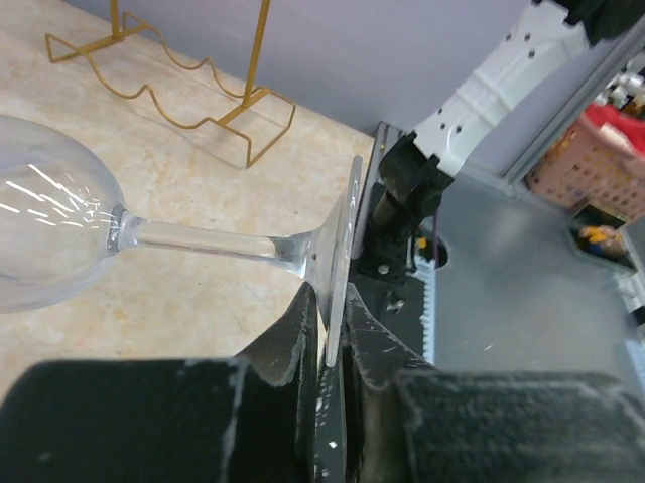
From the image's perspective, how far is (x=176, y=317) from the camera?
40.3cm

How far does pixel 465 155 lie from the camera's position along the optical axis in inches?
18.27

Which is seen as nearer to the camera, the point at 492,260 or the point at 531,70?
the point at 531,70

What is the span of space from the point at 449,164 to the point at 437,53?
0.35 meters

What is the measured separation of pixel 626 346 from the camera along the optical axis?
23.86 inches

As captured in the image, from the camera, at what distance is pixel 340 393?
40.9cm

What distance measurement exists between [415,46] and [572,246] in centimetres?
47.3

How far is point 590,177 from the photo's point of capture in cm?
75.2

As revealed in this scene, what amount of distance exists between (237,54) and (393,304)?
59.1 centimetres

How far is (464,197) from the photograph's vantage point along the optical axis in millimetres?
728

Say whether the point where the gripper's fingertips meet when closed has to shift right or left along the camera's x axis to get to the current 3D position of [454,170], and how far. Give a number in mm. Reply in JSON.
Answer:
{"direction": "right", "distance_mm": 150}

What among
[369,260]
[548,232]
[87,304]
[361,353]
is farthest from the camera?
[548,232]

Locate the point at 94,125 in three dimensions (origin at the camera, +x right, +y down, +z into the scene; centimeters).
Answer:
(-32.1, -16.1, 53.7)

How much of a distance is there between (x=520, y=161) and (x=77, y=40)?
834mm

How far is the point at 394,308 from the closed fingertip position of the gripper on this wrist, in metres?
0.36

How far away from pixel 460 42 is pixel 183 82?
484mm

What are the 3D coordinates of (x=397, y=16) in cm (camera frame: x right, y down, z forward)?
(12.1, -39.1, 67.6)

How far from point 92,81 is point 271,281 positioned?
0.43m

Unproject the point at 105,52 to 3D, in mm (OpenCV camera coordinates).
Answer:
(-372, -317, 651)

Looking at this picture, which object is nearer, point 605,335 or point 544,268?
point 605,335

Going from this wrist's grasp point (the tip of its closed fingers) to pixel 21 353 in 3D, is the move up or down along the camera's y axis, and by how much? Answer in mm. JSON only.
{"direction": "down", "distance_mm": 77}

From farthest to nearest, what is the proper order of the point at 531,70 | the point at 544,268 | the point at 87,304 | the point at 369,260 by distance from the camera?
the point at 544,268, the point at 369,260, the point at 531,70, the point at 87,304

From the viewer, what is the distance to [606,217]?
78.4cm

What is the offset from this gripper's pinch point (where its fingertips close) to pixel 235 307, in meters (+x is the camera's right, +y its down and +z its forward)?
(-0.102, 0.053, 0.283)

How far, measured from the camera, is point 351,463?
71 millimetres

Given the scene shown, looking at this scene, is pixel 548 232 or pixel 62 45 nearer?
pixel 62 45

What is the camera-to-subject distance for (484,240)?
0.66 m
